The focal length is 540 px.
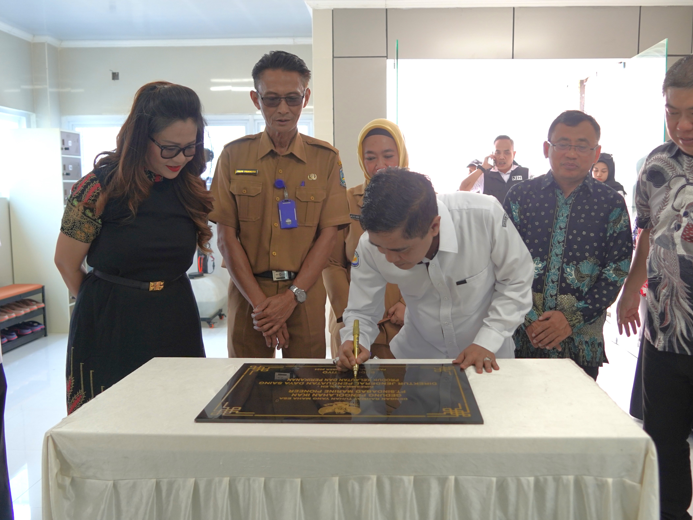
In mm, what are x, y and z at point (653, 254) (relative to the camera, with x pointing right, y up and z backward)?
(1029, 18, -1792)

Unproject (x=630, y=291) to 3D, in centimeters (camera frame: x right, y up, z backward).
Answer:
(107, -12, -202)

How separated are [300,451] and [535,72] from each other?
200 inches

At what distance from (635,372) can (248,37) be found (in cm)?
541

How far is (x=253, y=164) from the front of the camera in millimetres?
2178

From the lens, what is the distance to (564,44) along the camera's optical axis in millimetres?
4897

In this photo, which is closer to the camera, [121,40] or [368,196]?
[368,196]

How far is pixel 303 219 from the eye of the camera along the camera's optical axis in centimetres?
217

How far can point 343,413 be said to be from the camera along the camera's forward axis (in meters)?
1.20

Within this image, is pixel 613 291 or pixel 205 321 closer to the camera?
pixel 613 291

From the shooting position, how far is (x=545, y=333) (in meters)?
1.86

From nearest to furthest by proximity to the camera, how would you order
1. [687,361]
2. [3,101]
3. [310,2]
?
[687,361]
[310,2]
[3,101]

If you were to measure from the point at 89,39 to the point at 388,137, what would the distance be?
546 cm

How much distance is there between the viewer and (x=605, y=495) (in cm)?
109

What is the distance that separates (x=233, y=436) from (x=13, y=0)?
5.57 m

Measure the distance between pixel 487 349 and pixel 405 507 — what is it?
1.82ft

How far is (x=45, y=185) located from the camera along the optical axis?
18.6 feet

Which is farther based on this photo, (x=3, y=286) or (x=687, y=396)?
(x=3, y=286)

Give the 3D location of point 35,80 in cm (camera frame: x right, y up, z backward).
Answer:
(-362, 209, -647)

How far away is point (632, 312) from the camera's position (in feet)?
6.73

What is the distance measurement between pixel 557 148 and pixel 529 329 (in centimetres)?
65

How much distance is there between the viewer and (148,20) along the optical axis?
5.68 metres

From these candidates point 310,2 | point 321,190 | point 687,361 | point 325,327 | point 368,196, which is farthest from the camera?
point 310,2
